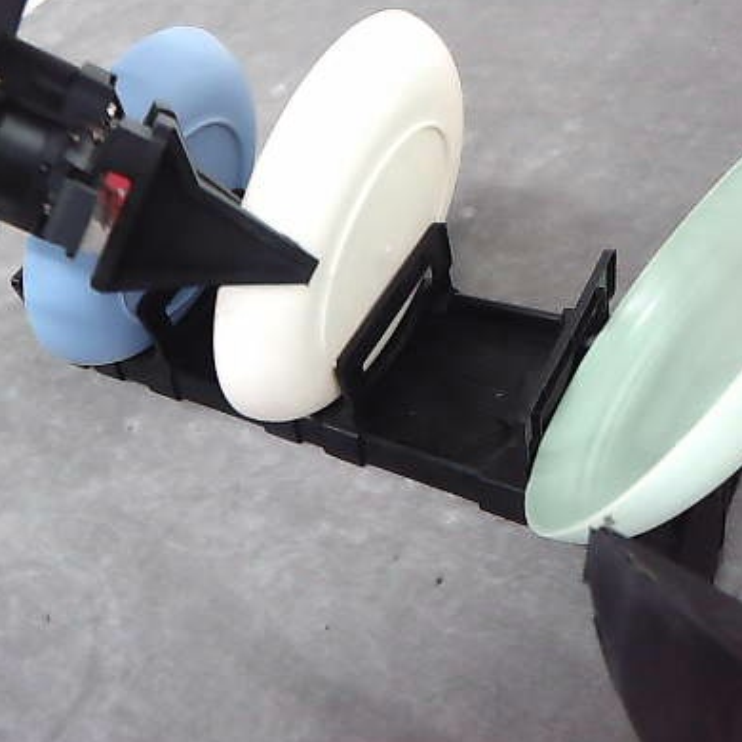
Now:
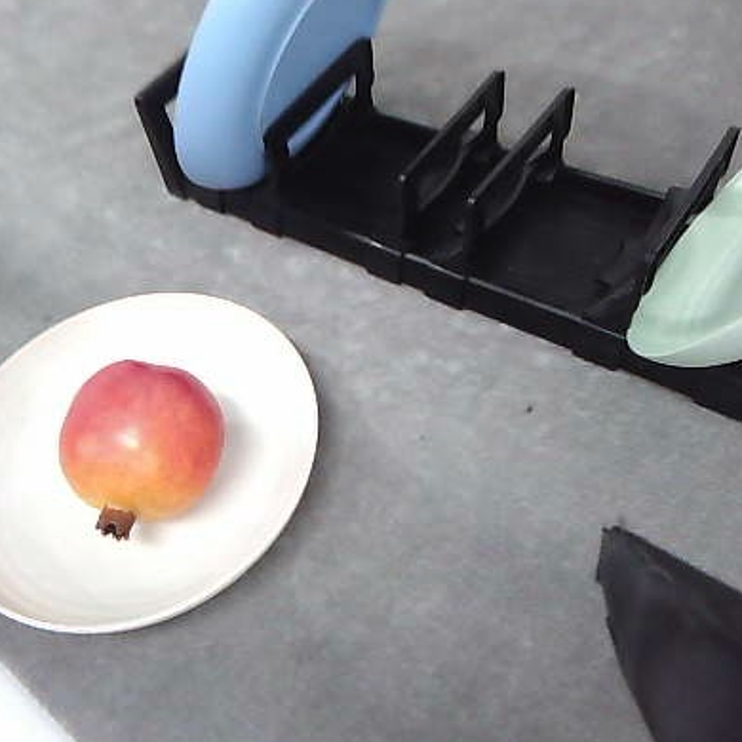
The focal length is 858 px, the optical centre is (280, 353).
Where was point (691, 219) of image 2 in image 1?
[585, 347]
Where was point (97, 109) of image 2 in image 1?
[3, 277]
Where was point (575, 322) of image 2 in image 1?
[477, 478]
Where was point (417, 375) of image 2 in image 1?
[321, 551]
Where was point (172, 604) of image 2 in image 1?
out of view
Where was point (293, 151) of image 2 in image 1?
[175, 318]
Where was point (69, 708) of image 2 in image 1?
out of view
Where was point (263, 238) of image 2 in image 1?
[163, 403]
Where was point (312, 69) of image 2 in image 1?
hidden
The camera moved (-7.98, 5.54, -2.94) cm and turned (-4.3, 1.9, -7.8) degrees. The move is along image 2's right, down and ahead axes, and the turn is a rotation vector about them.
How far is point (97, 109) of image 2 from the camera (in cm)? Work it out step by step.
In image 1: (3, 277)
Lens distortion: small
Corrected for the turn = (3, 277) rotated by (4.3, -1.9, 7.8) degrees = (-14, 171)
Disparity in x = -14 - 97 = -111 px
Pixels from centre = -14 - 280 = -294 px
Depth = (focal length · move right - pixels from centre · move ahead) / disparity = (858 · (-7.98) - (-294) · (-2.94)) / (-111) = (-6846.84 - 864.36) / (-111) = -7711.2 / (-111) = 69.5 cm
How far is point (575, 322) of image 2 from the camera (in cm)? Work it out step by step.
In image 1: (477, 478)
Lens distortion: small
Corrected for the turn = (477, 478) rotated by (4.3, -1.9, 7.8) degrees = (432, 436)
Disparity in x = 432 - 575 = -143 px
Pixels from centre = 432 - 280 = 152 px
Depth = (focal length · move right - pixels from centre · move ahead) / disparity = (858 · (-7.98) - 152 · (-2.94)) / (-143) = (-6846.84 - (-446.88)) / (-143) = -6399.96 / (-143) = 44.8 cm
